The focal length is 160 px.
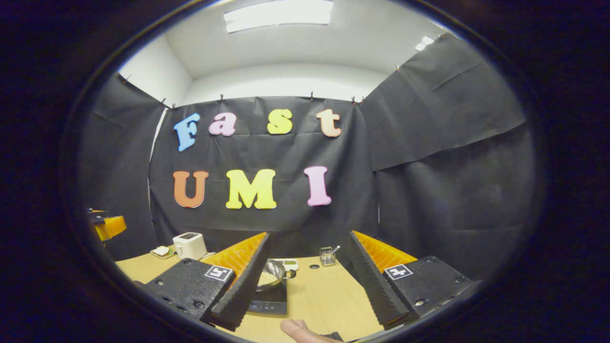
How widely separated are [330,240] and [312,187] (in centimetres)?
45.1

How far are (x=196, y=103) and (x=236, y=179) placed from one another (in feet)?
3.438

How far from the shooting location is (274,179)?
1.075 metres

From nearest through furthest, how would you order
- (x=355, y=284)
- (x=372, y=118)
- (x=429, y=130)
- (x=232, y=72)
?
(x=355, y=284) < (x=429, y=130) < (x=372, y=118) < (x=232, y=72)

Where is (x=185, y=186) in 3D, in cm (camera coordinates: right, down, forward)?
(-91.6, 9.2, 88.3)

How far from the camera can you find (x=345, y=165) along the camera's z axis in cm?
112.7

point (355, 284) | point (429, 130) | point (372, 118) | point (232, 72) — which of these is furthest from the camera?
point (232, 72)

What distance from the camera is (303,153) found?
1131 mm

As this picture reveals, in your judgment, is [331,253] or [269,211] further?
[269,211]

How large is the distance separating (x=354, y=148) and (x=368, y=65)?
2.549 metres

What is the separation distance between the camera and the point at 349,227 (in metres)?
0.997

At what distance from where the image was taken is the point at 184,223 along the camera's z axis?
31.16 inches

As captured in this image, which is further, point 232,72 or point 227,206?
point 232,72

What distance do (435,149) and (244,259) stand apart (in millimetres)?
873

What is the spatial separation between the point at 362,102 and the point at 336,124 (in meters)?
0.426

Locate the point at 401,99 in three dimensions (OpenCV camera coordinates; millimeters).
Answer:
(648, -582, 769)

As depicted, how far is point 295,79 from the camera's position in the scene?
1691mm

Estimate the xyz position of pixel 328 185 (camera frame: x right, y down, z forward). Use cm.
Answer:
(15.5, 8.2, 106.7)

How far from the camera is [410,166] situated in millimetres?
739

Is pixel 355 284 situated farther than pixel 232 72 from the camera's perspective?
No

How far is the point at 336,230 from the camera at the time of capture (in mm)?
995

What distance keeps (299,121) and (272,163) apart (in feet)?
1.576

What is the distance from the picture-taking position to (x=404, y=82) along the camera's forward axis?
0.701m
